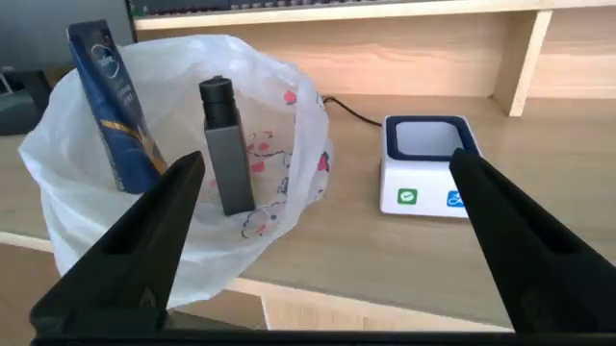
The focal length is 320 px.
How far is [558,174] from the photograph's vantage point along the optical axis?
0.335 metres

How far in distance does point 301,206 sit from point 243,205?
8.0 cm

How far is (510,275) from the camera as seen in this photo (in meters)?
0.087

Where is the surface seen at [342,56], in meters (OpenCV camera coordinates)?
(0.070, -0.230, 0.603)

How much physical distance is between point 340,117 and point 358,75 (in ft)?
0.511

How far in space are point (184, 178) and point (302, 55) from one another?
0.573 m

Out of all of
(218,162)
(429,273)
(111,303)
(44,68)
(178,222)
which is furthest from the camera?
(44,68)

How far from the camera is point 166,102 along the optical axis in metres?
0.414

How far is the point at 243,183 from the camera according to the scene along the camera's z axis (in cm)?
31.6

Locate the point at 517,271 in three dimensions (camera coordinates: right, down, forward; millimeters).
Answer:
(57, 26, 84)

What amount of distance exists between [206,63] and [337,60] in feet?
0.981

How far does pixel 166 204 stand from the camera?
0.091m

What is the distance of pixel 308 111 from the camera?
12.76 inches

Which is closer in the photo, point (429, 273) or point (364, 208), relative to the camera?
point (429, 273)

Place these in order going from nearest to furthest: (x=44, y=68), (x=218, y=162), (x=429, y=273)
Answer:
(x=429, y=273), (x=218, y=162), (x=44, y=68)

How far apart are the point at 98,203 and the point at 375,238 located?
0.760ft

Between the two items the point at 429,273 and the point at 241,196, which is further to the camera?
the point at 241,196

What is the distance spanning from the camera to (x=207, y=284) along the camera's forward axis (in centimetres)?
21.0

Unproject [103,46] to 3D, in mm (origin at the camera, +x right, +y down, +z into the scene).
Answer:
(-186, -118, 284)

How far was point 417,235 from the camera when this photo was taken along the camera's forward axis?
0.282 m

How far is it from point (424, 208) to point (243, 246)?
0.570 feet

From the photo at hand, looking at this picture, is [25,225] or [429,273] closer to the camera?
[429,273]

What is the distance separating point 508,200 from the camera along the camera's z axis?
0.309 feet
